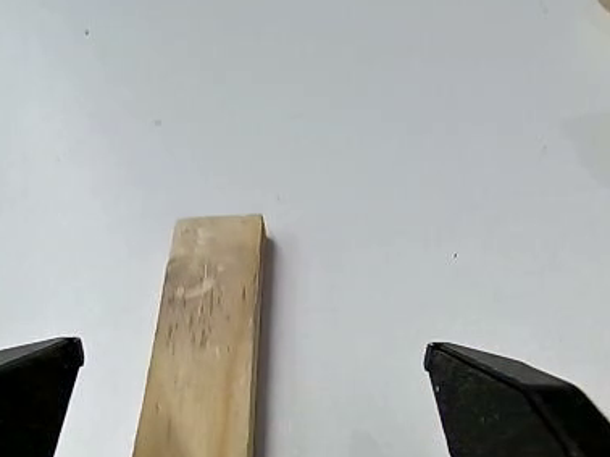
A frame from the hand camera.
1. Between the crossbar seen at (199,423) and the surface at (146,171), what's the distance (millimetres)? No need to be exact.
Around 103 millimeters, point to point.
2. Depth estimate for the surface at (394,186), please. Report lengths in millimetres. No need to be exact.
The surface at (394,186) sits about 168 millimeters away.
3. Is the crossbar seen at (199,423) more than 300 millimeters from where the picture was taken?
no
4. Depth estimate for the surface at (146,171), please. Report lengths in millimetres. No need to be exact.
It's about 178 millimeters away.
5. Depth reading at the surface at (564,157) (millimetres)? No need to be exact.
It's 172 millimeters away.
